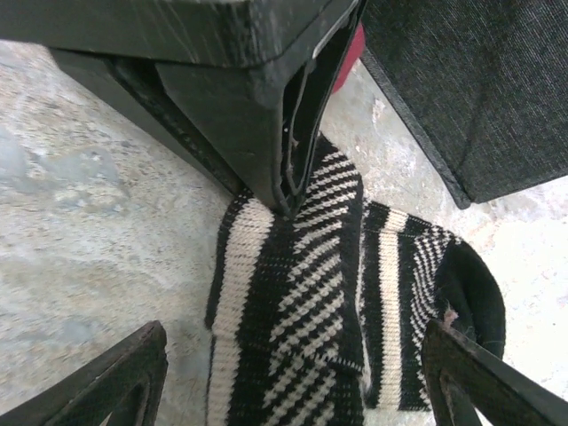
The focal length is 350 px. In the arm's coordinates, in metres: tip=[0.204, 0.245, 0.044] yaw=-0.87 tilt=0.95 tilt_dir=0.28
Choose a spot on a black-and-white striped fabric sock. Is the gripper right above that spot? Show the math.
Black-and-white striped fabric sock: at (326, 296)
Going straight down, the gripper lands at: (277, 341)
Offset right in the picture ≈ 0.014 m
Offset up in the picture ≈ 0.013 m
Picture right, in the arm's axes = (cos(yaw), sin(yaw)) = (cos(-0.87), sin(-0.87)) = (0.645, -0.764)
Picture up, in the arm's axes = (-sin(yaw), cos(yaw)) = (0.764, 0.645)
Move = offset right × picture right + offset up × picture up = 0.014 × (0.645, -0.764) + 0.013 × (0.764, 0.645) = (0.019, -0.002) m
New position = tip + move = (0.204, 0.245) + (0.019, -0.002) = (0.223, 0.243) m
Distance to move = √(0.019² + (-0.002)²) = 0.019 m
Lined up (within 0.02 m)? 0.019 < 0.02, so yes
